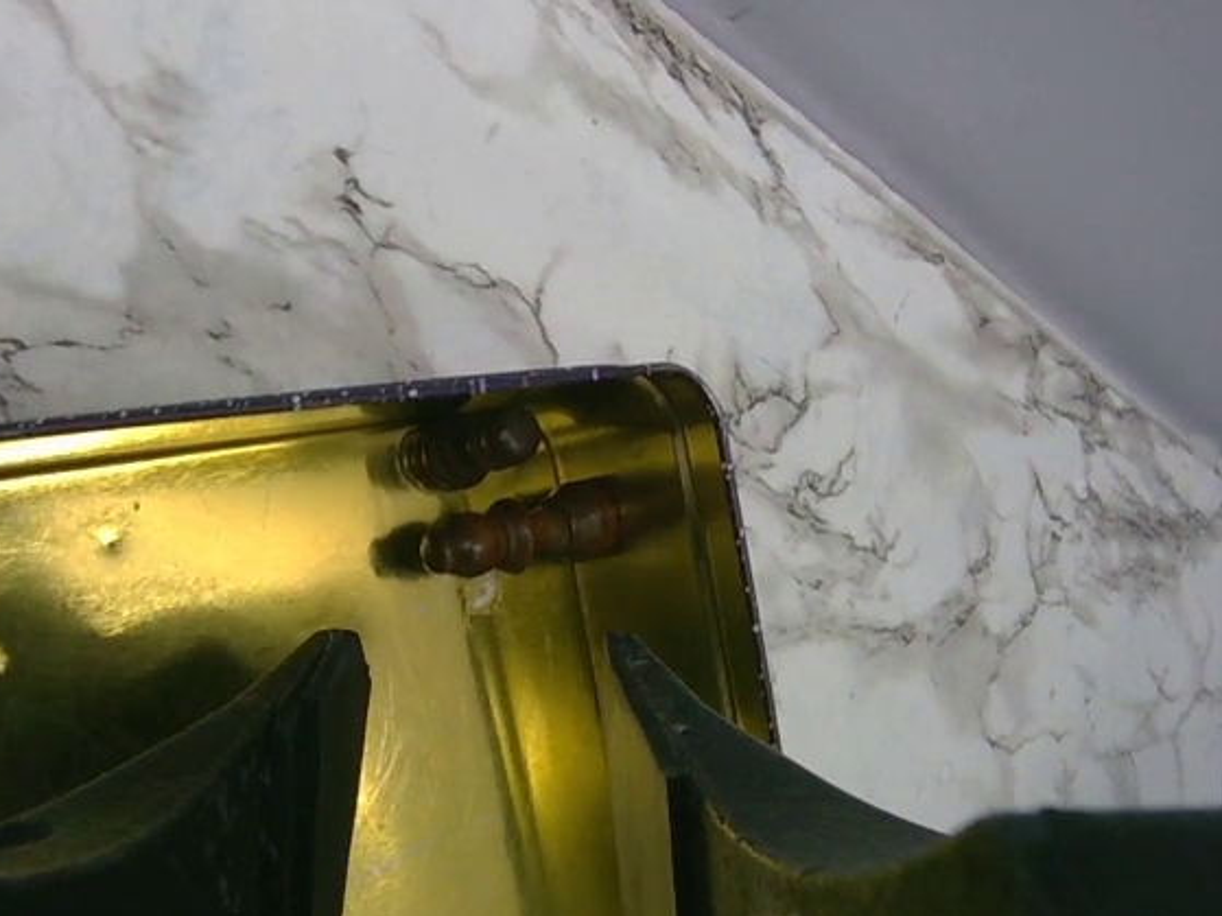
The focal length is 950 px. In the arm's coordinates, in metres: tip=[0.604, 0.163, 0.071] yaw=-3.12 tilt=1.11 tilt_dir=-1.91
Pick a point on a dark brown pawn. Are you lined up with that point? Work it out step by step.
Dark brown pawn: pixel (567, 525)
Spot straight below the gripper: (358, 651)
Error right in the picture ≈ 0.034 m
Error up in the picture ≈ 0.023 m
Picture right, in the arm's axes = (cos(yaw), sin(yaw)) = (cos(-3.12), sin(-3.12)) = (-1.000, -0.022)
Picture up, in the arm's axes = (-sin(yaw), cos(yaw)) = (0.022, -1.000)
Move = error right × picture right + error up × picture up = 0.034 × (-1.000, -0.022) + 0.023 × (0.022, -1.000) = (-0.033, -0.024) m
Goal = tip + move = (0.604, 0.163) + (-0.033, -0.024) = (0.571, 0.139) m
Length of the move = √((-0.033)² + (-0.024)²) = 0.041 m
Lined up (within 0.02 m)? 0.041 ≥ 0.02, so no
